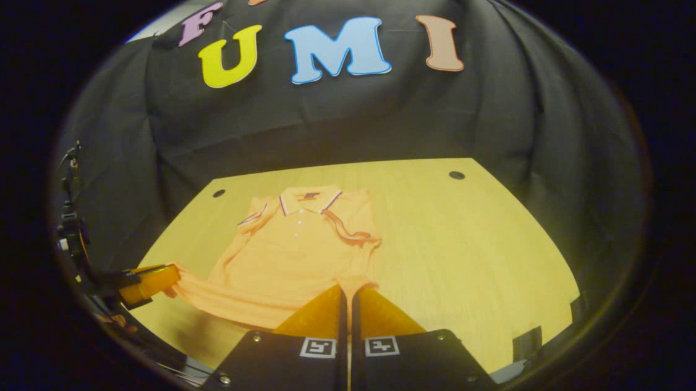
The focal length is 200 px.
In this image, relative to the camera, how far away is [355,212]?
45.5 cm

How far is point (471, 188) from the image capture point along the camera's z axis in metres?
0.490

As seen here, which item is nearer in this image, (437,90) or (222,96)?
(437,90)

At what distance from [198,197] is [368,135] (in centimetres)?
72.5

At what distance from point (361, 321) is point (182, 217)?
744 mm

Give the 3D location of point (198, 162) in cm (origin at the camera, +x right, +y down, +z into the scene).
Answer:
(-71.9, -19.0, 73.9)

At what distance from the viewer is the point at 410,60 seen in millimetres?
495

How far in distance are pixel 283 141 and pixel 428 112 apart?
549 millimetres

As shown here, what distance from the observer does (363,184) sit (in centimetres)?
57.3

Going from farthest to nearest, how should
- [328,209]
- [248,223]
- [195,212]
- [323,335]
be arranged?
[195,212] → [328,209] → [248,223] → [323,335]

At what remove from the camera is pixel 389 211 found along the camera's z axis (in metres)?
0.456

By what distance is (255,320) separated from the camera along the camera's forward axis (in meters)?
0.185

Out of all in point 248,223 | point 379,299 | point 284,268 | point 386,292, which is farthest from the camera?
point 248,223

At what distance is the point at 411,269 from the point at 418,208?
0.620 feet

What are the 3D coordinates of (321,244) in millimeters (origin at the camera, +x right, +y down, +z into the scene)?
(-53, 111, 384)

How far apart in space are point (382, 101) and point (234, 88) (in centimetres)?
58.7

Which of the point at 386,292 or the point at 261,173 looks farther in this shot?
the point at 261,173

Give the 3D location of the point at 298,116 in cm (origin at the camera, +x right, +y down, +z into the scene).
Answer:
(-17.9, -32.9, 65.4)

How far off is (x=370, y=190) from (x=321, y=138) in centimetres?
31.1

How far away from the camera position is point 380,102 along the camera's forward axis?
604mm

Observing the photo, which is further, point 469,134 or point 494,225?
point 469,134

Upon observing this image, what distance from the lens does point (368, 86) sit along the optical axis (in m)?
0.575

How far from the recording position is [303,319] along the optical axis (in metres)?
0.088
